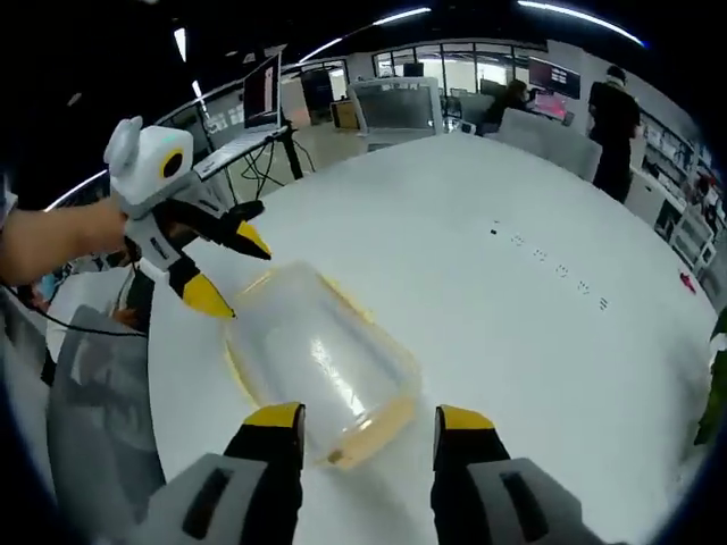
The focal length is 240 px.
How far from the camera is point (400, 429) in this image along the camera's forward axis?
18.5 centimetres

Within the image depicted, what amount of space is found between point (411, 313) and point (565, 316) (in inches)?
7.84

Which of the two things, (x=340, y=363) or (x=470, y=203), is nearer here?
(x=340, y=363)

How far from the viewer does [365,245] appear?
35.2cm

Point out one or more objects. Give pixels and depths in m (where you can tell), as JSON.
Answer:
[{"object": "container", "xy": [318, 363], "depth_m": 0.240}, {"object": "grey chair", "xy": [91, 397]}]

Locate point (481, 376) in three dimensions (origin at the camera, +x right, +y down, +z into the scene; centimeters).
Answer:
(11.2, 8.2, 20.2)

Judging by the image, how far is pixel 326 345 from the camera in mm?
253

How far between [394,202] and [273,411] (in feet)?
1.344

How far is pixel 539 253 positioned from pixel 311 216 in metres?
0.403

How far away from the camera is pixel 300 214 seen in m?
0.452

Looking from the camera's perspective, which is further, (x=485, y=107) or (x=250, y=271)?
(x=485, y=107)

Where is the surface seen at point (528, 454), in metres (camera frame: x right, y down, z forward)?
(0.147, 0.147, 0.139)

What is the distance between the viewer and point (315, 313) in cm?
28.3

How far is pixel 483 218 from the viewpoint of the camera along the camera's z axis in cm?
35.9

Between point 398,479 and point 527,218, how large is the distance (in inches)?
17.27

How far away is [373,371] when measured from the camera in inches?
8.88

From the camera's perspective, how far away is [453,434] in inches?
2.96

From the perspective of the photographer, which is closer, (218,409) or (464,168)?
(218,409)
